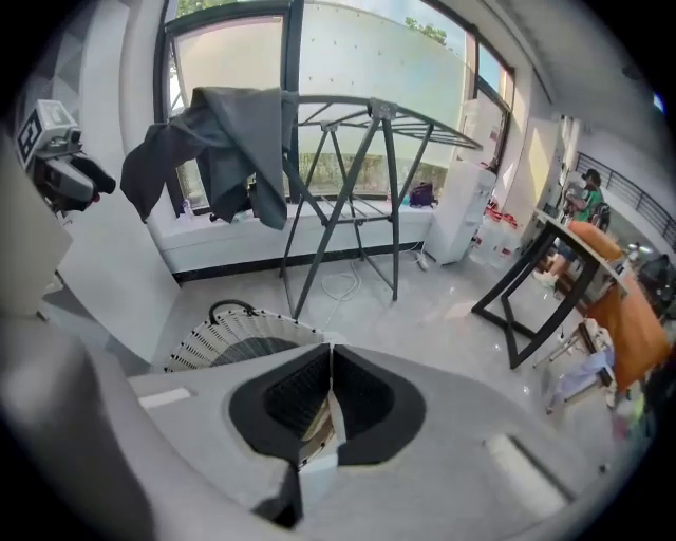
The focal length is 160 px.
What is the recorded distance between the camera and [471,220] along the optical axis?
0.996m

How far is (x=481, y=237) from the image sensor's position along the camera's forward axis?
1223 mm

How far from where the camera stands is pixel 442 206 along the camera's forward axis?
3.698ft

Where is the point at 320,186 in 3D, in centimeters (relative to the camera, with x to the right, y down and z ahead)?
(-11.1, -64.3, 118.6)

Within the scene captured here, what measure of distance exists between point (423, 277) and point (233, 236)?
4.417ft

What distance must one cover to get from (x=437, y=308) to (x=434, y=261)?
1.811 ft

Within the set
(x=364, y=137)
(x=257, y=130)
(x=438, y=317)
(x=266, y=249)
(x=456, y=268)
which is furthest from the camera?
(x=456, y=268)

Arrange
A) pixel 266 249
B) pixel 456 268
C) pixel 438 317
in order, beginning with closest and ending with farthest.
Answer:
1. pixel 438 317
2. pixel 266 249
3. pixel 456 268

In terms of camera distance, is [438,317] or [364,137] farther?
[438,317]

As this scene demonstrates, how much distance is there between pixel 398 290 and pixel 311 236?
68.7cm

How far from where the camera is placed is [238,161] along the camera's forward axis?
242 millimetres

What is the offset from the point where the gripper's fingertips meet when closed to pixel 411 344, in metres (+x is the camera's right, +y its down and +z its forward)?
(0.398, 0.342, 0.615)

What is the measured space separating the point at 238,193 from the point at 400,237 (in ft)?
4.014

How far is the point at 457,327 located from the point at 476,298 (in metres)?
0.391

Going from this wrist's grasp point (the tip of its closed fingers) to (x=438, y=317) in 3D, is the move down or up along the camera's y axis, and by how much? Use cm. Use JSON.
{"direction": "down", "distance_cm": 25.0}

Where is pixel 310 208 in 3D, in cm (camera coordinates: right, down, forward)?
(-16.3, -39.1, 101.9)

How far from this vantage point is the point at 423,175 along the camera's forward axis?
134.7cm

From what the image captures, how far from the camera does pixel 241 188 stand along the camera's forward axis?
33.2 centimetres

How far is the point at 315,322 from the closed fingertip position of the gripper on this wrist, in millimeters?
753

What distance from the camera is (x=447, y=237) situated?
1132 mm

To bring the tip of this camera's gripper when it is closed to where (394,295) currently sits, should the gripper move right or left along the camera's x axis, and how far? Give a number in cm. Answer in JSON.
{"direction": "right", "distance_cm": 36.5}

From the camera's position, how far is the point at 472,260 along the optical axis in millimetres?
1348

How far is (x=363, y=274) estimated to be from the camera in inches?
44.59

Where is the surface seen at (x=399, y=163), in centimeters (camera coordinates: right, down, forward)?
(58.1, -93.0, 122.0)

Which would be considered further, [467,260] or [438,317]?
[467,260]

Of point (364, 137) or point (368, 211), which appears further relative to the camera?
point (368, 211)

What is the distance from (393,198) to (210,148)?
1.725 ft
